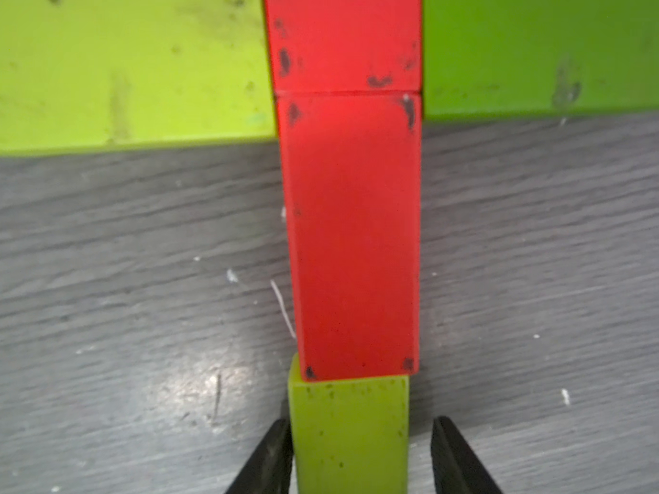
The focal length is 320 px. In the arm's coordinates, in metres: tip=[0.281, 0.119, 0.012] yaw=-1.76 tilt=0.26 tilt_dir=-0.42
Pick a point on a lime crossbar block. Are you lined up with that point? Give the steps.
Lime crossbar block: at (348, 417)
Where the gripper would land: (370, 433)
Offset right in the picture ≈ -0.006 m
Offset up in the picture ≈ 0.016 m
Picture right, in the arm's axes = (cos(yaw), sin(yaw)) = (cos(-1.76), sin(-1.76)) = (-0.188, -0.982)
Picture up, in the arm's axes = (-sin(yaw), cos(yaw)) = (0.982, -0.188)
Move = offset right × picture right + offset up × picture up = -0.006 × (-0.188, -0.982) + 0.016 × (0.982, -0.188) = (0.017, 0.003) m
Target = tip + move = (0.281, 0.119) + (0.017, 0.003) = (0.298, 0.122) m
Distance to move = √(0.017² + 0.003²) = 0.017 m
Lined up (within 0.02 m)? 0.017 < 0.02, so yes
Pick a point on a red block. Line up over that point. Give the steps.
Red block: at (348, 138)
Where the gripper would land: (370, 433)
Offset right in the picture ≈ -0.005 m
Offset up in the picture ≈ 0.076 m
Picture right, in the arm's axes = (cos(yaw), sin(yaw)) = (cos(-1.76), sin(-1.76)) = (-0.188, -0.982)
Picture up, in the arm's axes = (-sin(yaw), cos(yaw)) = (0.982, -0.188)
Move = offset right × picture right + offset up × picture up = -0.005 × (-0.188, -0.982) + 0.076 × (0.982, -0.188) = (0.076, -0.009) m
Target = tip + move = (0.281, 0.119) + (0.076, -0.009) = (0.357, 0.110) m
Distance to move = √(0.076² + (-0.009)²) = 0.077 m
Already lined up (within 0.02 m)? 0.077 ≥ 0.02, so no
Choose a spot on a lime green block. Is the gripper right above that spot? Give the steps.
Lime green block: at (80, 54)
Where the gripper would land: (370, 433)
Offset right in the picture ≈ -0.055 m
Offset up in the picture ≈ 0.090 m
Picture right, in the arm's axes = (cos(yaw), sin(yaw)) = (cos(-1.76), sin(-1.76)) = (-0.188, -0.982)
Picture up, in the arm's axes = (-sin(yaw), cos(yaw)) = (0.982, -0.188)
Move = offset right × picture right + offset up × picture up = -0.055 × (-0.188, -0.982) + 0.090 × (0.982, -0.188) = (0.099, 0.037) m
Target = tip + move = (0.281, 0.119) + (0.099, 0.037) = (0.380, 0.156) m
Distance to move = √(0.099² + 0.037²) = 0.106 m
Lined up (within 0.02 m)? 0.106 ≥ 0.02, so no
